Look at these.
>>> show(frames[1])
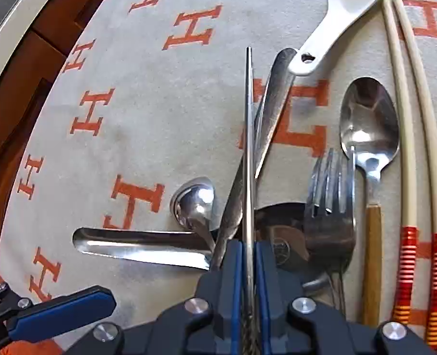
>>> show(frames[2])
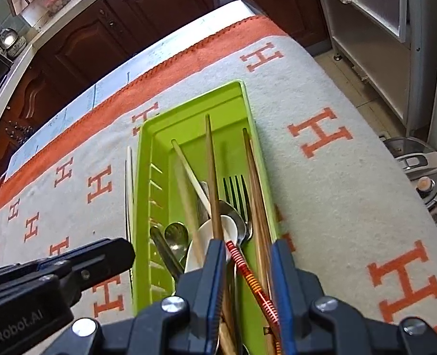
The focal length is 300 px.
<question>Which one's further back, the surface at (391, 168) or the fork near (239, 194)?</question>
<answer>The fork near (239, 194).</answer>
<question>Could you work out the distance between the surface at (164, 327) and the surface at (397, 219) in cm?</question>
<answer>About 18.7 centimetres.</answer>
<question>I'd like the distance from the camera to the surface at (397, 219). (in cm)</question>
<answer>About 18.7 centimetres.</answer>
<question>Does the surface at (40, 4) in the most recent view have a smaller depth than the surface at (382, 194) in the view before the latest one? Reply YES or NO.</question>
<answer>NO.</answer>
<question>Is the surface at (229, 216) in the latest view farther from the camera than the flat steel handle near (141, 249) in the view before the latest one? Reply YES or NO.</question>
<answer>YES.</answer>
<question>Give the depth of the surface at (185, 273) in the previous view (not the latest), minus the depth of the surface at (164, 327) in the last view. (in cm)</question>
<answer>7.4 centimetres.</answer>
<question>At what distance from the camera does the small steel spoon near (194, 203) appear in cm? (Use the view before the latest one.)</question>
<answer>About 15.0 centimetres.</answer>
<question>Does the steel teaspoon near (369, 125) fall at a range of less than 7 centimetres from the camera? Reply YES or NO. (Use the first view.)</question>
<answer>NO.</answer>
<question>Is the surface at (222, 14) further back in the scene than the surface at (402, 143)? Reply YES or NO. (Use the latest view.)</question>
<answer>NO.</answer>
